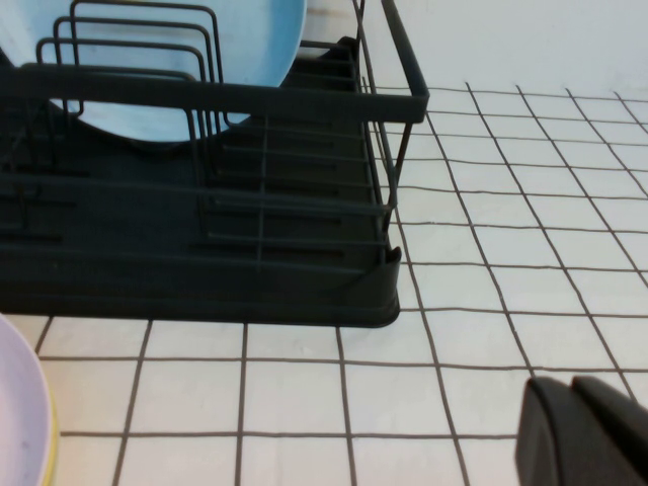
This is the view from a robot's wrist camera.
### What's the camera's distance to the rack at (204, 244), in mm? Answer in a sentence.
The camera is separated from the rack at (204, 244) by 371 millimetres.

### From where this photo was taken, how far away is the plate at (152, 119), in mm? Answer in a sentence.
By my estimate, the plate at (152, 119) is 403 millimetres from the camera.

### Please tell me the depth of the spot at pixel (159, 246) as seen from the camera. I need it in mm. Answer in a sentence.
The spot at pixel (159, 246) lies at roughly 366 millimetres from the camera.

